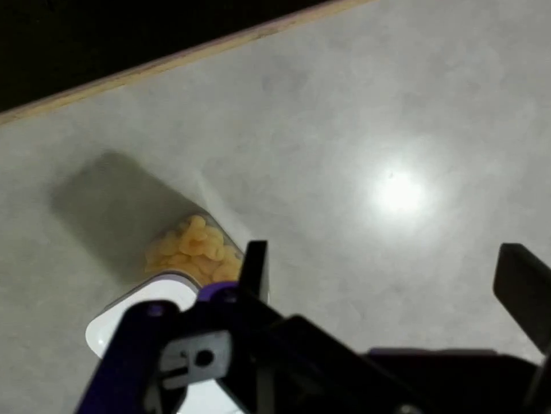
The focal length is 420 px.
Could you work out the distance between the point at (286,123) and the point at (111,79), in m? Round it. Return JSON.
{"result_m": 0.18}
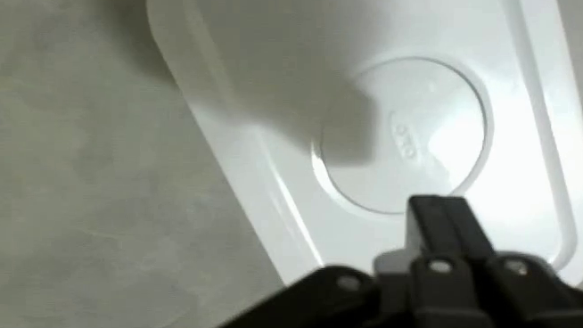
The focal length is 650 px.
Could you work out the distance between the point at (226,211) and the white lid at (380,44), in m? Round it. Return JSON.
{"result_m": 0.23}
